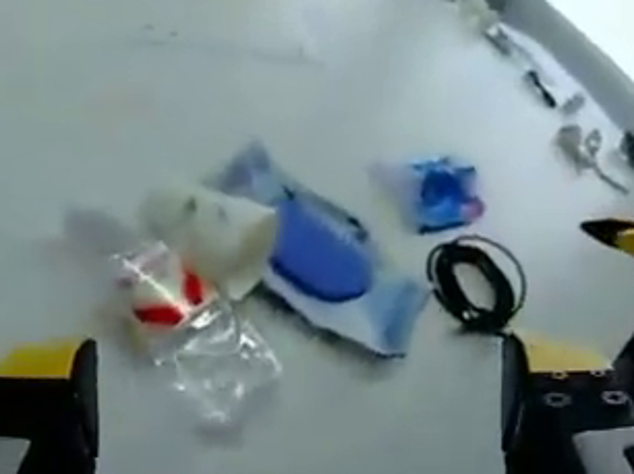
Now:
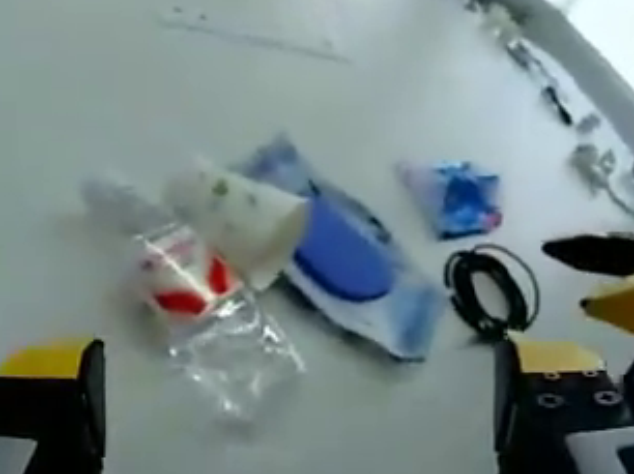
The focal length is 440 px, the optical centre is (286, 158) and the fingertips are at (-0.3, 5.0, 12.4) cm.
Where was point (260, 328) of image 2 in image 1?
[235, 335]
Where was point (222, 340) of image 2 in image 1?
[201, 349]
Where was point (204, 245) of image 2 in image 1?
[177, 260]
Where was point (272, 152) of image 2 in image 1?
[246, 161]
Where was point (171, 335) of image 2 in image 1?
[152, 346]
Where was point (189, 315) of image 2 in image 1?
[168, 327]
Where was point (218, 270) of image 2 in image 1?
[193, 282]
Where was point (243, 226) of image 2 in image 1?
[212, 241]
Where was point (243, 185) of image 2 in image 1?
[213, 199]
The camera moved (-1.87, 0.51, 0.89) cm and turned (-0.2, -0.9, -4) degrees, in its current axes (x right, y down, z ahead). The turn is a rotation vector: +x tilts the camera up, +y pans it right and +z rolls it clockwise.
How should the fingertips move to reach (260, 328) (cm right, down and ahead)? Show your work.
Same point in image 1: (235, 335)
Lens distortion: too large to triangulate
Depth by eye ≈ 23.4 cm
Right of the camera ≈ -1.5 cm
Down from the camera ≈ 9.5 cm
From the fingertips = (right, down, depth) − fingertips = (-1.5, 9.5, 23.4) − (-0.3, 5.0, 12.4) = (-1.2, 4.5, 11.0) cm
Between the fingers? no
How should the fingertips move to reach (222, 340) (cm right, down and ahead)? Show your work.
Same point in image 1: (201, 349)
Lens distortion: too large to triangulate
Depth by eye ≈ 22.4 cm
Right of the camera ≈ -3.5 cm
Down from the camera ≈ 10.0 cm
From the fingertips = (right, down, depth) − fingertips = (-3.5, 10.0, 22.4) − (-0.3, 5.0, 12.4) = (-3.2, 5.0, 10.0) cm
Between the fingers? no
